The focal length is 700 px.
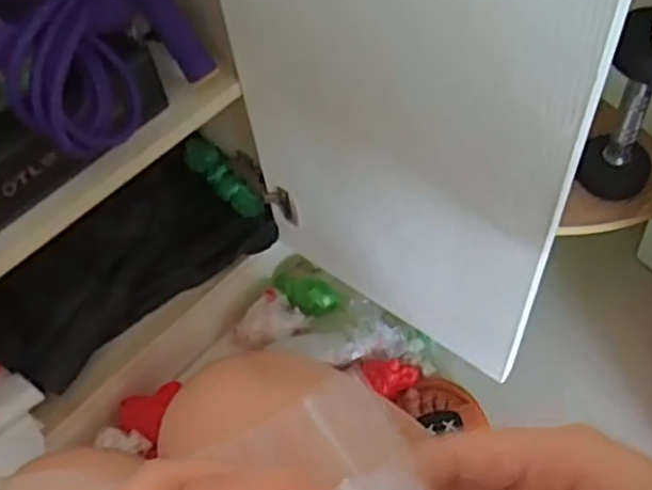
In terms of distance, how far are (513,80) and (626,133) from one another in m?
0.358

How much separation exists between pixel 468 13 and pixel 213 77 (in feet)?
1.130

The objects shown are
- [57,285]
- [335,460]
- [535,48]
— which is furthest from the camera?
[57,285]

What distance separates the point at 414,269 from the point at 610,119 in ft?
0.928

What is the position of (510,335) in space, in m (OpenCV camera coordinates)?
(0.205, 0.100, 0.754)

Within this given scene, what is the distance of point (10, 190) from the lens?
668mm

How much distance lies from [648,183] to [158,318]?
63.9 centimetres

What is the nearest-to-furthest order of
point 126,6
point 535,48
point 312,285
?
point 535,48
point 126,6
point 312,285

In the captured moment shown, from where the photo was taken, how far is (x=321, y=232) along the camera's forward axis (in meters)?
0.880

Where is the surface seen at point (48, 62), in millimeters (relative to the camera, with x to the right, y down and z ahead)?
(-211, -137, 617)

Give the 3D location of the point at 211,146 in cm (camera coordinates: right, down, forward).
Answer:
(-14.0, -12.0, 96.1)

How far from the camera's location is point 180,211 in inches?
36.50

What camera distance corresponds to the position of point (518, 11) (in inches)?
18.36

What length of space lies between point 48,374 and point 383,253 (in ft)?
1.333

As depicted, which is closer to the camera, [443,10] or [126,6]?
[443,10]

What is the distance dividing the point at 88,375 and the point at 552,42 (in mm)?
672

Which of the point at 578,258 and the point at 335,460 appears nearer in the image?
the point at 335,460

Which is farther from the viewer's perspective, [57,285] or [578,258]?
[578,258]

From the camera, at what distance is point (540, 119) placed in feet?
1.675

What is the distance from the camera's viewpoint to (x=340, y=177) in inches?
30.20

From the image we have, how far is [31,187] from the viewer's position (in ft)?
2.236

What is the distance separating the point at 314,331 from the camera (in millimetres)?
979

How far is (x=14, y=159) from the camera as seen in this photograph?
66.3 centimetres
